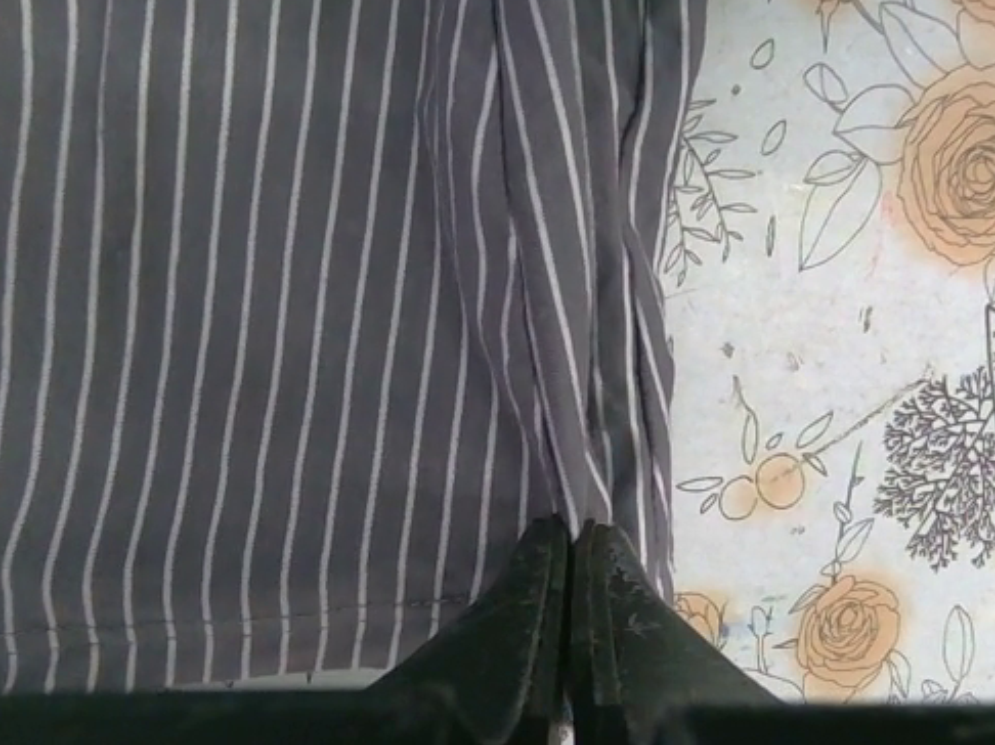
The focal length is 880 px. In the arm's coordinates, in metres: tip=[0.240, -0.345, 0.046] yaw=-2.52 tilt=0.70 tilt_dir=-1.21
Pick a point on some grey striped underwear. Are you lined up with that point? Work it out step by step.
Grey striped underwear: at (197, 201)
Where the gripper would land if lowered vertically: (553, 498)
Gap right in the image: about -0.063 m
Gap up in the image: about 0.058 m
Image right, in the arm's axes = (cos(yaw), sin(yaw)) = (cos(-2.52), sin(-2.52)) = (-0.813, -0.582)
Image up, in the arm's axes = (-sin(yaw), cos(yaw)) = (0.582, -0.813)
Move = gap right * image right + gap up * image up = -0.063 * (-0.813, -0.582) + 0.058 * (0.582, -0.813) = (0.085, -0.010) m
New position = tip + move = (0.240, -0.345) + (0.085, -0.010) = (0.325, -0.355) m
Distance to move = sqrt(0.085^2 + (-0.010)^2) = 0.086 m
Lined up (within 0.02 m)? 0.086 >= 0.02, so no
